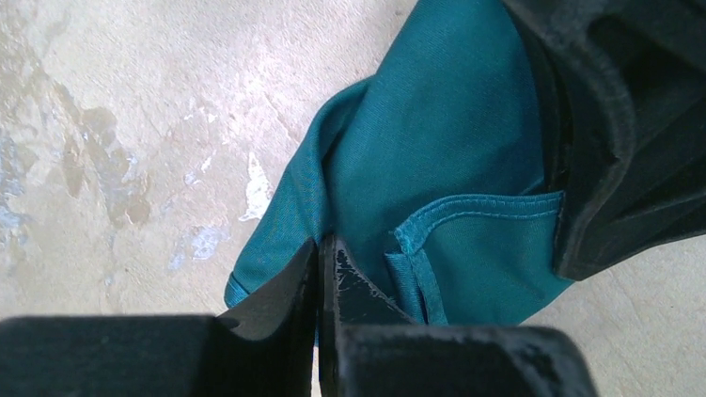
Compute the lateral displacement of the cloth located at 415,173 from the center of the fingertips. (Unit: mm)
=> 33 mm right
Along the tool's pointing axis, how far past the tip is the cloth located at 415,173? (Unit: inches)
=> 0.8 in
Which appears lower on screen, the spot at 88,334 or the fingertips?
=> the spot at 88,334
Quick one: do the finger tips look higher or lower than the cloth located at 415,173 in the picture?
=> lower
